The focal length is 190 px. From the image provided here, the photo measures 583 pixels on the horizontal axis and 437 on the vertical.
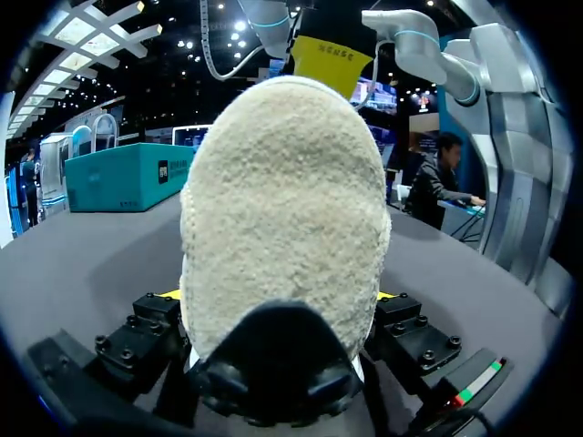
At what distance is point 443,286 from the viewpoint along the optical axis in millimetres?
143

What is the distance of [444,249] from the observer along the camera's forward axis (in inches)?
8.94

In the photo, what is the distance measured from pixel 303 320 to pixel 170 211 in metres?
0.368

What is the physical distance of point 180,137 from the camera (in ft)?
14.616

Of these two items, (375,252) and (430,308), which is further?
(430,308)

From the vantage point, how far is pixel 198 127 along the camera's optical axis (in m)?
4.494

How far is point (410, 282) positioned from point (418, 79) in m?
5.279

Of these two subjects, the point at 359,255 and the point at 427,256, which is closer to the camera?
the point at 359,255

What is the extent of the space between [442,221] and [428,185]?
297 millimetres

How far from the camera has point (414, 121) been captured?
3.279 m

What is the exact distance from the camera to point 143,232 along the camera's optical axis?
229 mm

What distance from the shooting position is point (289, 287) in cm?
4.8

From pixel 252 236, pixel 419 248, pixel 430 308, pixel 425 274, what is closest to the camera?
pixel 252 236

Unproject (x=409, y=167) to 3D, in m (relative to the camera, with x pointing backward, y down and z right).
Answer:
(-3.623, -1.137, 2.812)

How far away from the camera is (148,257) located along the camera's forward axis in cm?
17.3

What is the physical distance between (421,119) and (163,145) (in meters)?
4.779

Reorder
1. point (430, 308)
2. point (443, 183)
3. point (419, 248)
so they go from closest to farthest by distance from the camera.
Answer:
point (430, 308)
point (419, 248)
point (443, 183)

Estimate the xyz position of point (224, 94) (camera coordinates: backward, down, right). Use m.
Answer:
(-4.301, -3.389, -1.669)

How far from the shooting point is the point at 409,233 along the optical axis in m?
0.292

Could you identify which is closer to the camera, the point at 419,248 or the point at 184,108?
the point at 419,248

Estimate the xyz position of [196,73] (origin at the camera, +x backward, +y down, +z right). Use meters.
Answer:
(-3.812, -4.039, -2.488)

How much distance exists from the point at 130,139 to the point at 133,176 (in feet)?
20.358

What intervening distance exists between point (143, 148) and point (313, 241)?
0.398 metres
